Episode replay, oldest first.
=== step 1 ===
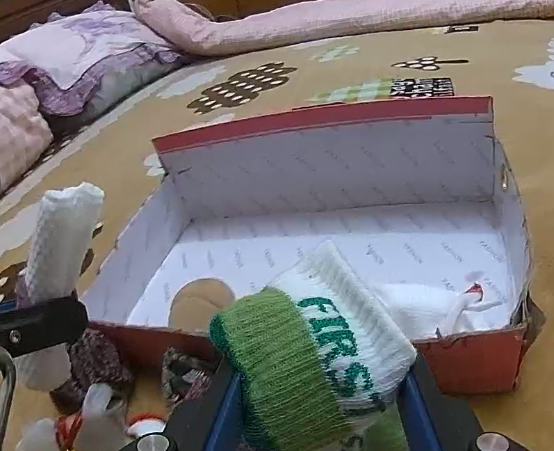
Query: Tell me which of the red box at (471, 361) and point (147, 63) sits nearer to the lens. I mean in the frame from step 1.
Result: red box at (471, 361)
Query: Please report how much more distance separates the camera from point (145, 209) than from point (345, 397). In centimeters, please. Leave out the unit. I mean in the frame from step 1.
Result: 24.2
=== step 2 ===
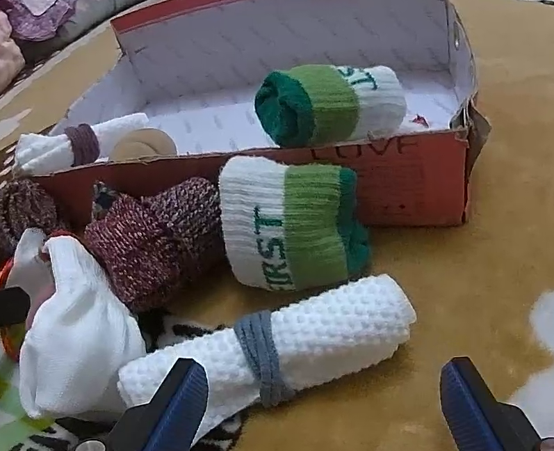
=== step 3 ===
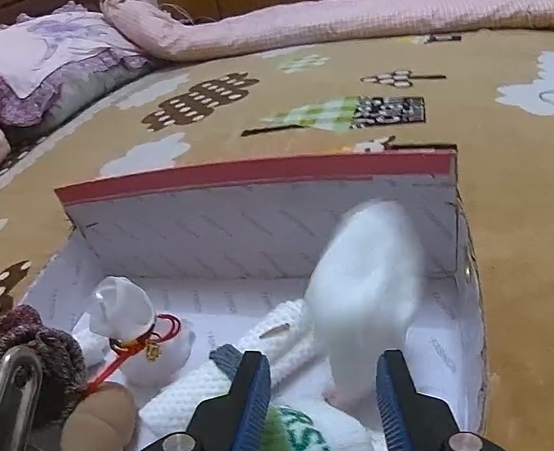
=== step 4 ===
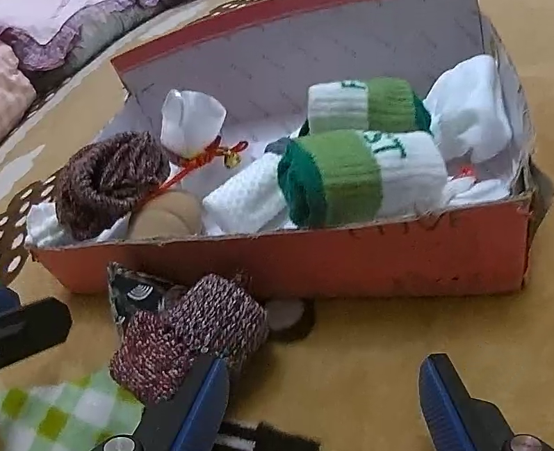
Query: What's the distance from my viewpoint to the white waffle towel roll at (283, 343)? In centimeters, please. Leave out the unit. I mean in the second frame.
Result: 13.6
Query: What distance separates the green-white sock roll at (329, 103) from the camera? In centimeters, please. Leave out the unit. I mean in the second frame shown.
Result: 16.6
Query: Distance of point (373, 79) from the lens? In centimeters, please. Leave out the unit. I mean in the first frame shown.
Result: 65.0
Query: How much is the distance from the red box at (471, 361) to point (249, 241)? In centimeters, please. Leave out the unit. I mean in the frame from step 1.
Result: 21.4
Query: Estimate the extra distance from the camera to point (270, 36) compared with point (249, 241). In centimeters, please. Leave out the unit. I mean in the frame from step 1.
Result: 75.6
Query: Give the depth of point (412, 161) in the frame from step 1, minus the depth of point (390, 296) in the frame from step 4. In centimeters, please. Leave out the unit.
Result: 12.4
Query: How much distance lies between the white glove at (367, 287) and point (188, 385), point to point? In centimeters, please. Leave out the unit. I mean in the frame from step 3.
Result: 9.9
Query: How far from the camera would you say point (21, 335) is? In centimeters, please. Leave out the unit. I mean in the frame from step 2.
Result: 19.8
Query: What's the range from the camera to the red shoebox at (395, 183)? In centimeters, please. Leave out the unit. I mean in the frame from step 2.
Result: 17.5
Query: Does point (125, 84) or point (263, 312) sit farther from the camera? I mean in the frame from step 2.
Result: point (125, 84)
